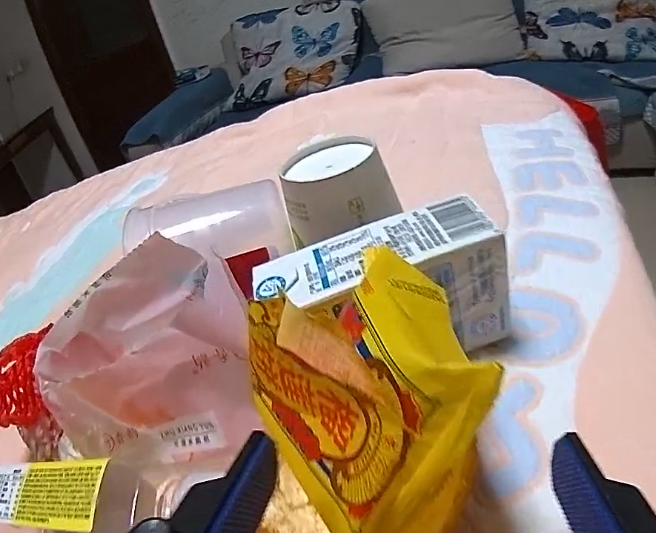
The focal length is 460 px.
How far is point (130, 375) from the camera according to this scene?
0.625ft

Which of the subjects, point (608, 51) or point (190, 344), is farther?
point (608, 51)

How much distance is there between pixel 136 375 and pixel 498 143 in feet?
1.117

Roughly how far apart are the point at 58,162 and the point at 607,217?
11.117 ft

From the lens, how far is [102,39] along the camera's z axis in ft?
7.452

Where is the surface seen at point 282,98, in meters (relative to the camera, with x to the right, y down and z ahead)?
(-0.211, -0.698, 1.823)

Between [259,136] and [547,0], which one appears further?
[547,0]

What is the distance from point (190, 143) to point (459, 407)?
63.3cm

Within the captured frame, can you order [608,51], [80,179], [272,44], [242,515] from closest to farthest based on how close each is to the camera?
1. [242,515]
2. [608,51]
3. [272,44]
4. [80,179]

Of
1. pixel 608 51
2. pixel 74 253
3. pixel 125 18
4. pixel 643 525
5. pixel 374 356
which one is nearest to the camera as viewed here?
pixel 643 525

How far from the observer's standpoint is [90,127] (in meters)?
2.635

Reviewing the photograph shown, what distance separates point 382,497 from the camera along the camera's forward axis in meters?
0.115

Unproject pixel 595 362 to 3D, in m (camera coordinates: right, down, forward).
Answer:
(0.125, 0.044, 0.185)

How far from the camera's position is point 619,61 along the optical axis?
1389mm

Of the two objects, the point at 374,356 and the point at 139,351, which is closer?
the point at 374,356

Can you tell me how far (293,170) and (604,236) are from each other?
0.629 ft

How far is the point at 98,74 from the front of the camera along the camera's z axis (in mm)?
2407

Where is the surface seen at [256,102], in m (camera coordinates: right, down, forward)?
(-0.329, -0.705, 1.877)

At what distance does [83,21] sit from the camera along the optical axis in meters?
2.206

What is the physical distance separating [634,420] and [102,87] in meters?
3.033

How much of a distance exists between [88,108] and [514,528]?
3136 mm

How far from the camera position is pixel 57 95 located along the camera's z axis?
2481 millimetres

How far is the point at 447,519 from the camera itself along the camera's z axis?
13.3 cm
